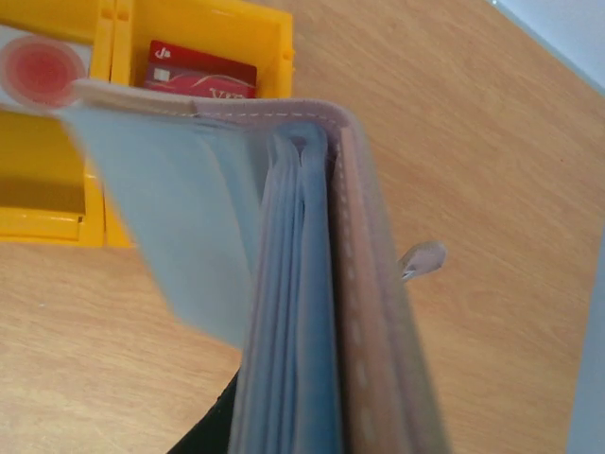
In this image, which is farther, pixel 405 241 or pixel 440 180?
pixel 440 180

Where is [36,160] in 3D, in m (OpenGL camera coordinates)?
(-0.195, 0.047, -0.272)

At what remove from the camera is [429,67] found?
429 mm

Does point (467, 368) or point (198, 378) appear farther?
point (467, 368)

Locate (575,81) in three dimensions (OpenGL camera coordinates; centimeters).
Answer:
(39.9, 20.6, -53.3)

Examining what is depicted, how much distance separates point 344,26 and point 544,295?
40.5cm

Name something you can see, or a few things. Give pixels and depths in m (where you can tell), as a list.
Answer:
- red blotch (38,71): 0.257 m
- card holder (321,284)
- dark red card (200,76): 0.295 m

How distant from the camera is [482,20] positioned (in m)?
0.470

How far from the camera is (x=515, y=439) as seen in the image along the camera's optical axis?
42.7cm

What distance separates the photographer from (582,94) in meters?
0.537

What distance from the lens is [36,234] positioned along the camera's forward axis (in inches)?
9.38

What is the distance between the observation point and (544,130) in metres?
0.497

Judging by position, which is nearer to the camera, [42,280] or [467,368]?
[42,280]

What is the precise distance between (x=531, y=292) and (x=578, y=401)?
0.163m

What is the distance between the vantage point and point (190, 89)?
291 millimetres

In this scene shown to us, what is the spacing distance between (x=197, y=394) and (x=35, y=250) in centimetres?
16.6

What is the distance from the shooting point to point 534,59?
1.649 feet

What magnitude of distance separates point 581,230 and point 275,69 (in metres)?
0.483
